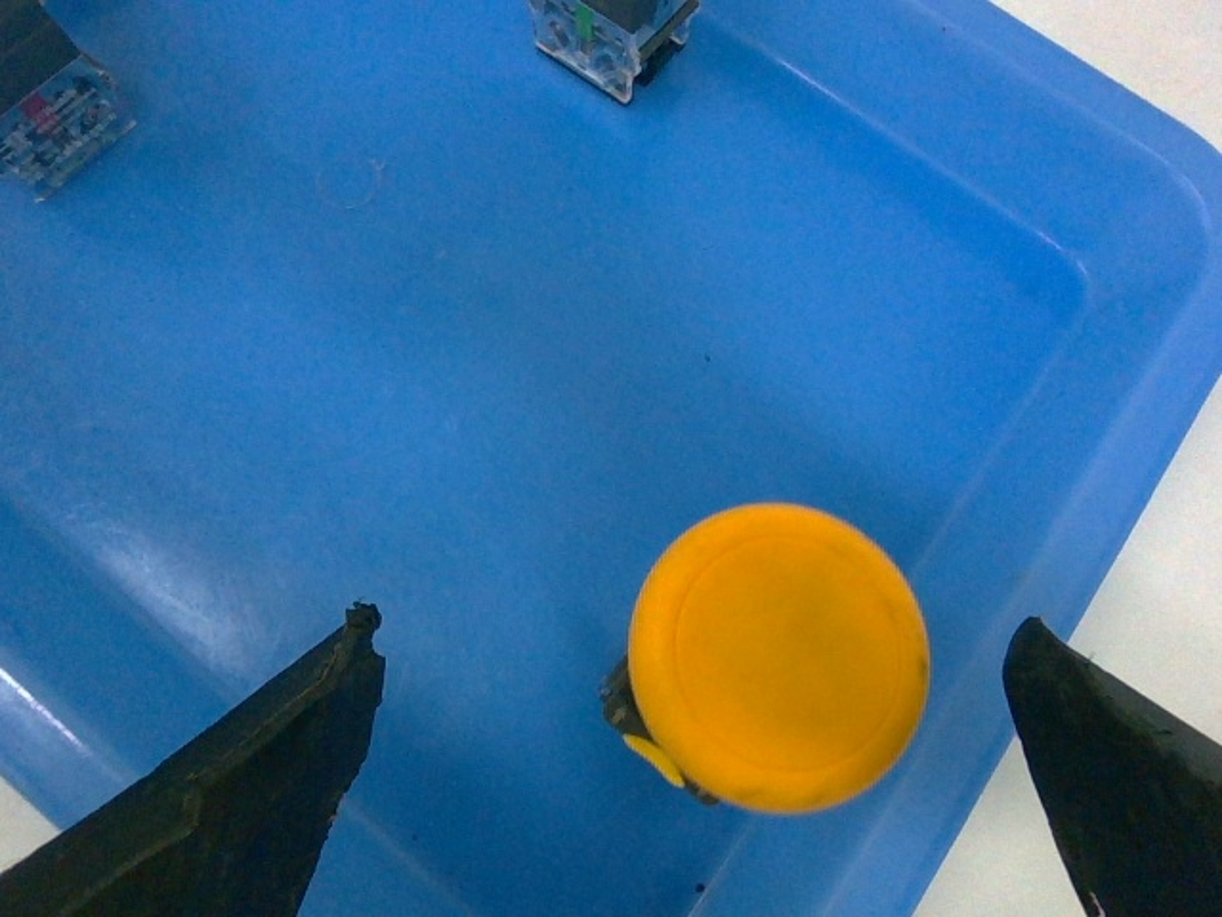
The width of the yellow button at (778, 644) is 0.037 meters.
